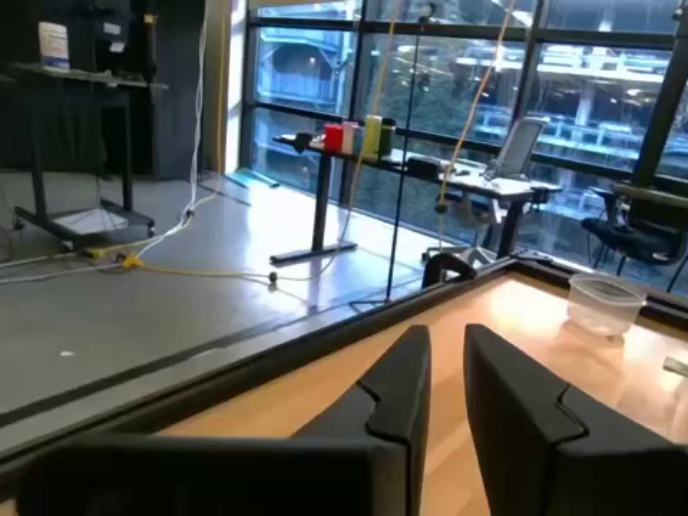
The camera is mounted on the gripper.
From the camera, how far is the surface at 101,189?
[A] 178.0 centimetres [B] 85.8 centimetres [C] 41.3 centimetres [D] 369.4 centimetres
D
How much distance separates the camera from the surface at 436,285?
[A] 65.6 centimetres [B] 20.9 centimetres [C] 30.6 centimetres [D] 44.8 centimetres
A
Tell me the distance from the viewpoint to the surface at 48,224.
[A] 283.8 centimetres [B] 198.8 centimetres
A
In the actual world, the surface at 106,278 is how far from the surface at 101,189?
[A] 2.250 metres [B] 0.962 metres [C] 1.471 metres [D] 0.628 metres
C
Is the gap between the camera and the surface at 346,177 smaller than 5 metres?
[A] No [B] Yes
B
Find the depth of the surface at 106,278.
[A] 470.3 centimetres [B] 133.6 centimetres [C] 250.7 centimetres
C
